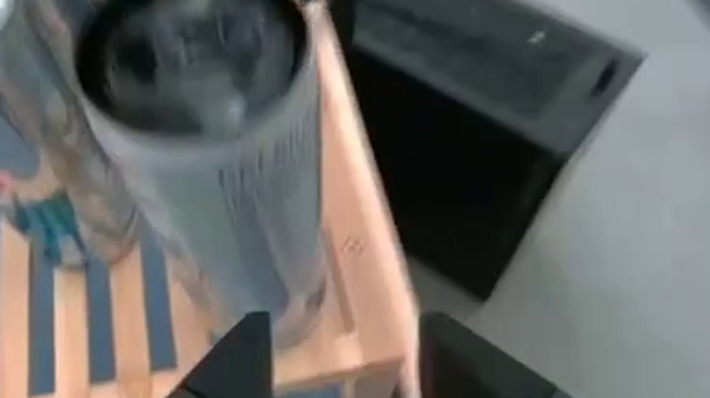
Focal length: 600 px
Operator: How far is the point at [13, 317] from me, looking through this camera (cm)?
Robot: 25.4 cm
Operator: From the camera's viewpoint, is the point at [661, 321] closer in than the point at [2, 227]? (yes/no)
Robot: no
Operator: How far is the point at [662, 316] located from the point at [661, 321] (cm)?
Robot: 1.5 cm
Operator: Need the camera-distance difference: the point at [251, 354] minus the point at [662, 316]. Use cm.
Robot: -124.7 cm
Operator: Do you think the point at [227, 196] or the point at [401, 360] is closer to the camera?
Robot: the point at [227, 196]
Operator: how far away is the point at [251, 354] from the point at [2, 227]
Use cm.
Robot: 25.4 cm
